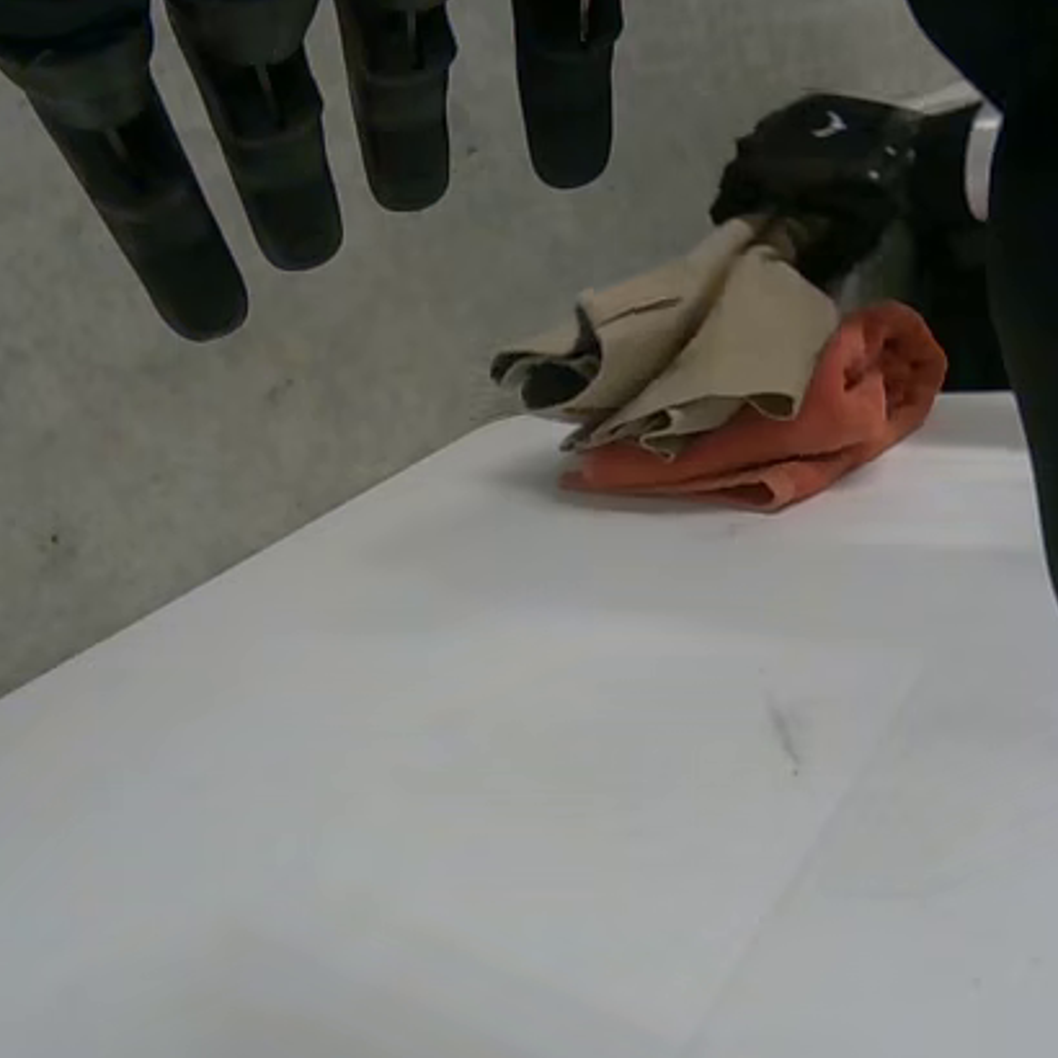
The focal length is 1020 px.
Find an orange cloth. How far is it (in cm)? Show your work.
Location: (801, 429)
Opposite edges: (654, 496), (939, 351)
Size in the image = √((939 − 654)² + (496 − 351)²) = 320 px
Actual size ≈ 19.8 cm
Distance from the camera = focal length × actual size ÷ size in the image = 1020 × 19.8 ÷ 320 = 63.1 cm
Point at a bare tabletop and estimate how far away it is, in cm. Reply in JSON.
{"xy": [414, 829], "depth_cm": 40.4}
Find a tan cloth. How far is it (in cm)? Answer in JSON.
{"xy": [710, 336], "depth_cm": 59.3}
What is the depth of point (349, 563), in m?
0.713
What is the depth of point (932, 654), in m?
0.432
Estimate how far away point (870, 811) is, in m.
0.352
